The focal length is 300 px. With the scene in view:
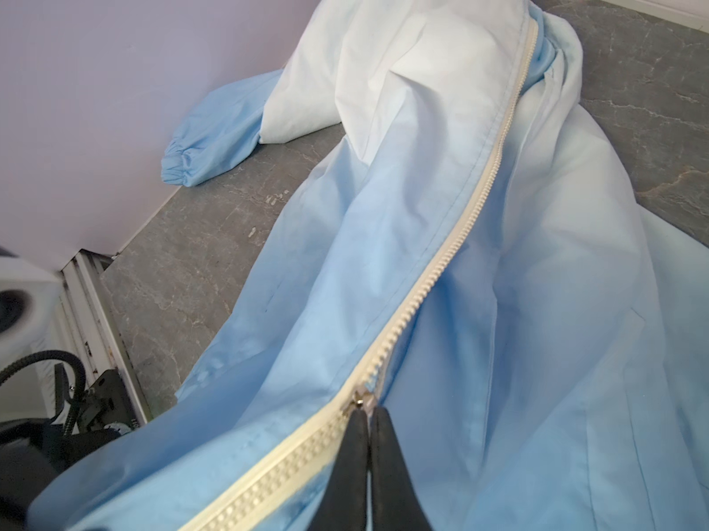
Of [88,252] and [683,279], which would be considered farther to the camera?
[88,252]

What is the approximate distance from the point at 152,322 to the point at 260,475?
414 mm

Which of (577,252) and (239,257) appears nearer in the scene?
(577,252)

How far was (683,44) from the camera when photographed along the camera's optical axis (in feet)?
0.918

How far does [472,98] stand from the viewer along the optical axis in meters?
0.211

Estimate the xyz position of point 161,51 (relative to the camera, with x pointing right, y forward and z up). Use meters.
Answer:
(-0.269, 0.418, 0.281)

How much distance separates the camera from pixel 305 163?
40.3 cm

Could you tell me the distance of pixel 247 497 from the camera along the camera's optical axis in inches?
3.37

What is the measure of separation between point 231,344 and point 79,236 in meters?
0.365

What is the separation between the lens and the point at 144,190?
51.1 centimetres

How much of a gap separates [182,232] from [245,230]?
0.113 m

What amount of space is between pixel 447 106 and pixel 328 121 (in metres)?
0.222

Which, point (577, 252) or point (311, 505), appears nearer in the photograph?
point (311, 505)

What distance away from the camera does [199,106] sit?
0.474 meters

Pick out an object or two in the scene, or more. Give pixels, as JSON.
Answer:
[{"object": "slider", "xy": [359, 401]}]

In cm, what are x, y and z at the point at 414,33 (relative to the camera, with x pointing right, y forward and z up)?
(5.4, 26.0, 19.6)

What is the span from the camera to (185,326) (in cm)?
39.7

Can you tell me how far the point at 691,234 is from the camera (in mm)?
240
